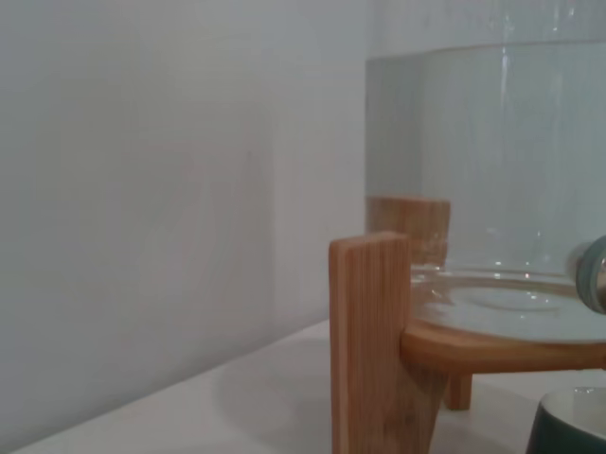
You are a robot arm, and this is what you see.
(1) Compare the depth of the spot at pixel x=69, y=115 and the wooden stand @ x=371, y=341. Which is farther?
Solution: the spot at pixel x=69, y=115
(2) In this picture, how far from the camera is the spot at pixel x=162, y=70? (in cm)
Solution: 38.9 centimeters
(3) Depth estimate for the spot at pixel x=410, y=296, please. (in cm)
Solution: 25.8 centimeters
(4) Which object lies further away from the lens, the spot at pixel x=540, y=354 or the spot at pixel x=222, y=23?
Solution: the spot at pixel x=222, y=23
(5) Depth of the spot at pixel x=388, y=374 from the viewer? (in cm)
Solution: 24.5 centimeters
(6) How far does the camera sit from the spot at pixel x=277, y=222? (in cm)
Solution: 48.6 centimeters
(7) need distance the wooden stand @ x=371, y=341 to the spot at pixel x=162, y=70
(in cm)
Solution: 24.6 centimeters
